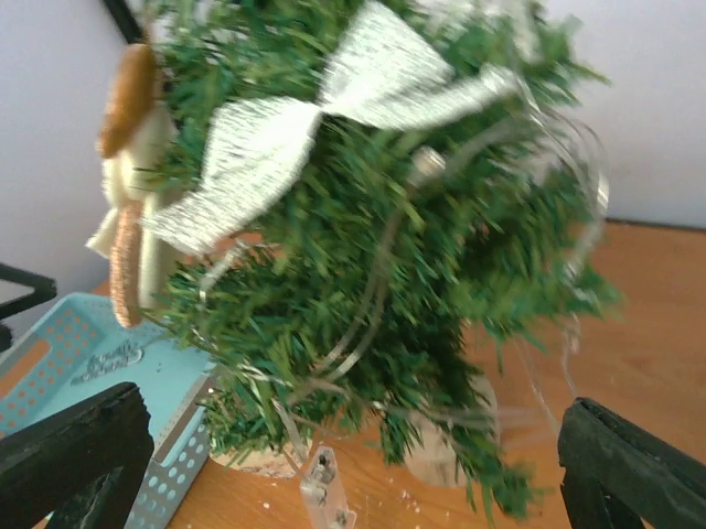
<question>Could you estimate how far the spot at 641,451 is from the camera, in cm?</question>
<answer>I'd say 6.8 cm.</answer>
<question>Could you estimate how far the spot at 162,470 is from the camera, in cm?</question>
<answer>I'd say 37.1 cm.</answer>
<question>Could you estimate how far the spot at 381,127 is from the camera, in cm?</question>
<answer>I'd say 12.6 cm.</answer>
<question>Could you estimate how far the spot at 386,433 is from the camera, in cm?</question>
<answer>I'd say 16.9 cm.</answer>
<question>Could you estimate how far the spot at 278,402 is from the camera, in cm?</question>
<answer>I'd say 16.2 cm.</answer>
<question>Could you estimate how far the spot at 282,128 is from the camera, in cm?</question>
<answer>I'd say 13.4 cm.</answer>
